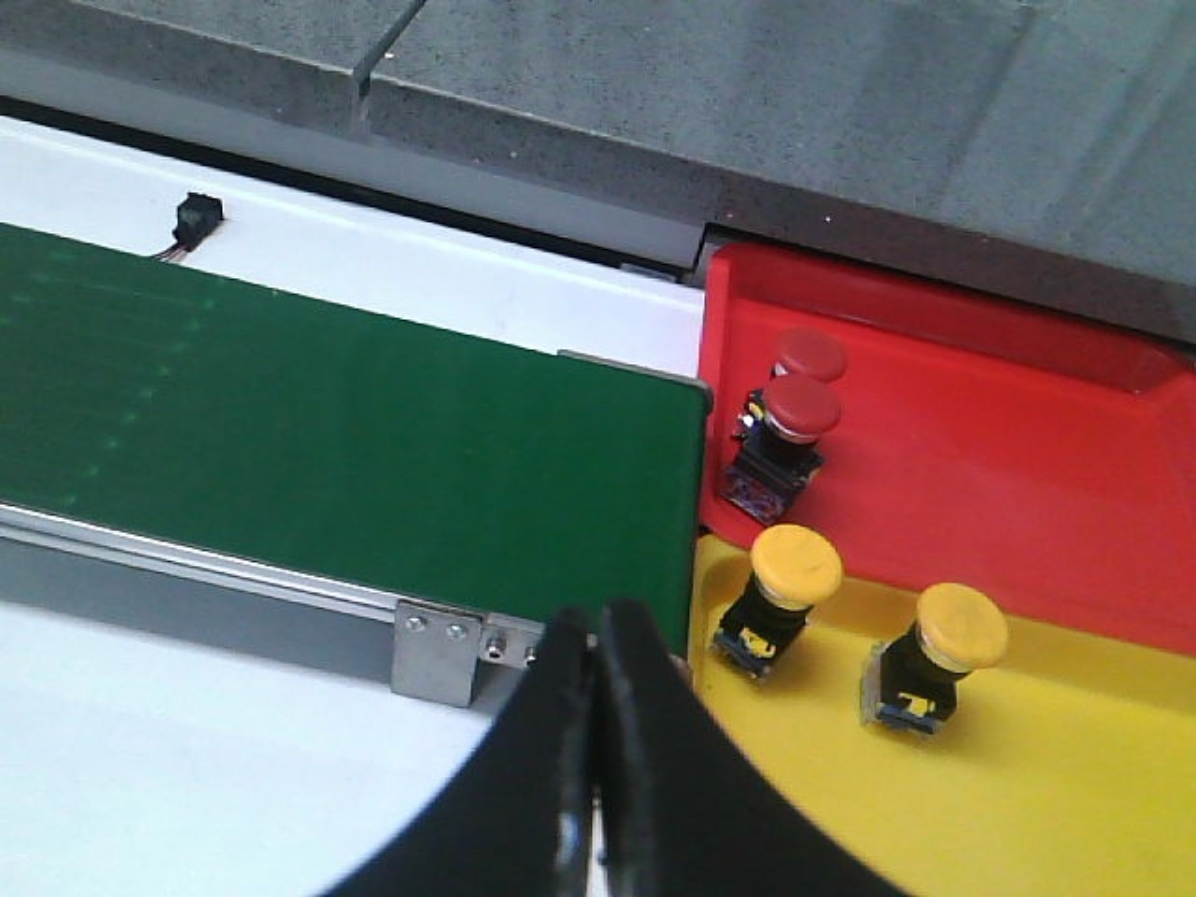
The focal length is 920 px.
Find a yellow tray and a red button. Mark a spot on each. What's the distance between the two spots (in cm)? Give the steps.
Yellow tray: pixel (1056, 783), depth ≈ 40.8 cm
Red button: pixel (808, 350), depth ≈ 46.6 cm
Difference in the image plane ≈ 21.7 cm
Depth difference = 46.6 - 40.8 = 5.8 cm
Distance = sqrt(difference in the image plane^2 + depth difference^2) = sqrt(21.7^2 + 5.8^2) = 22.5 cm
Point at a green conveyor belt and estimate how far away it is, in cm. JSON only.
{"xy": [184, 406], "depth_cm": 38.1}
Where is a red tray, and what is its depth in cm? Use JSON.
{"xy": [1011, 453], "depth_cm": 55.4}
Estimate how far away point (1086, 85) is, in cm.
74.4
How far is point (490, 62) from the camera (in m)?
0.581
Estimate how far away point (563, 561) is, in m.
0.363
